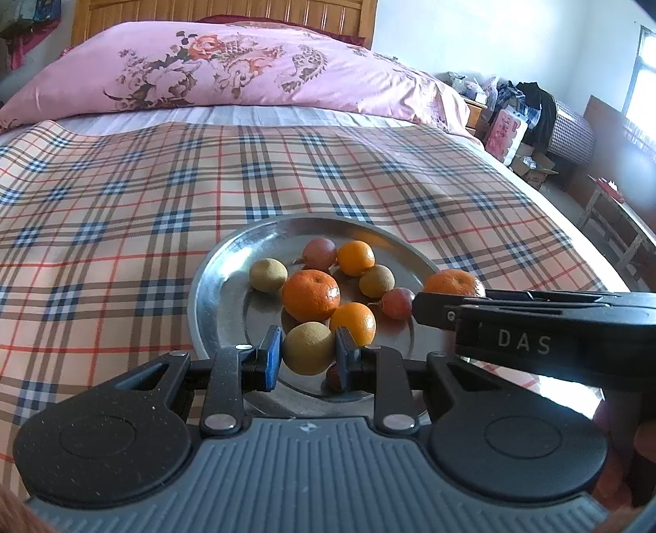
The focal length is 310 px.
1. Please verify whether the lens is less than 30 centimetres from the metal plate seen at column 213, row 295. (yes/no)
yes
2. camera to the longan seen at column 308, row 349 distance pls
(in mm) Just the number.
131
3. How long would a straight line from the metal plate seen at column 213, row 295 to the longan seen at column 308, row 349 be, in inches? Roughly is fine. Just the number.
4
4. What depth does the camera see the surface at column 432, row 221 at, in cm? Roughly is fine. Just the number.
35
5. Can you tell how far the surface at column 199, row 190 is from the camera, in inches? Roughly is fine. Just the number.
13
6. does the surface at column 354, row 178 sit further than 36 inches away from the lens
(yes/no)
no
